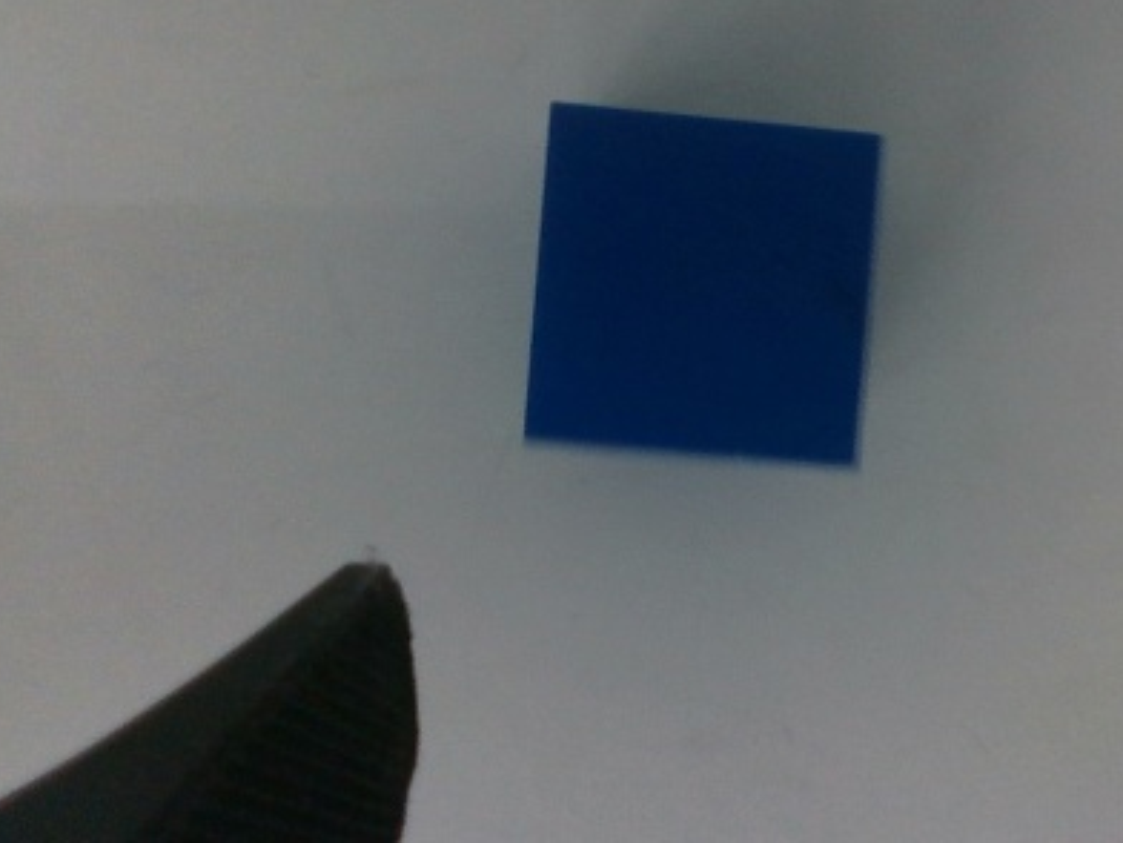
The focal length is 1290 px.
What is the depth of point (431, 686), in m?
0.242
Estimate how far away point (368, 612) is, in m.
0.107
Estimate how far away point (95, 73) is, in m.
0.233
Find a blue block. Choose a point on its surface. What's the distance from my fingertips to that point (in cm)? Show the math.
Where the fingertips would meet: at (806, 669), depth ≈ 11.9 cm
Blue block: at (706, 265), depth ≈ 18.7 cm
Forward = object depth - fingertip depth = 18.7 - 11.9 = 6.8 cm
Right of the fingertips ≈ -1.1 cm
Down from the fingertips ≈ -4.0 cm
Distance = √(forward² + right² + down²) = √(6.8² + (-1.1)² + (-4.0)²) = 8.0 cm
